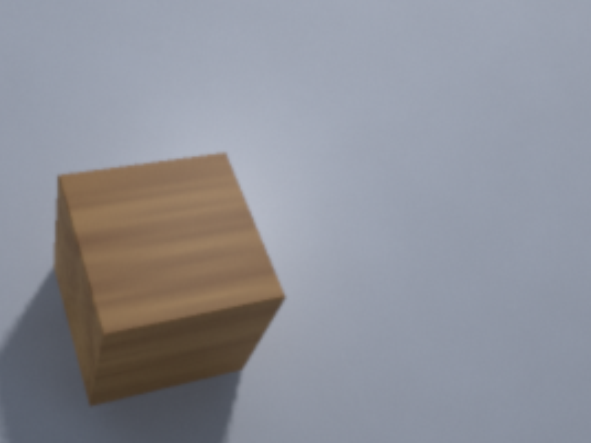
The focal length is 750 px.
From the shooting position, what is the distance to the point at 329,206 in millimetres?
254

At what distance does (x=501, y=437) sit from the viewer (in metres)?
0.224

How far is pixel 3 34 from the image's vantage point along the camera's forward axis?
0.255 metres

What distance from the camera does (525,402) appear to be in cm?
23.3

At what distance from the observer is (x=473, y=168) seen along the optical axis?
11.19 inches
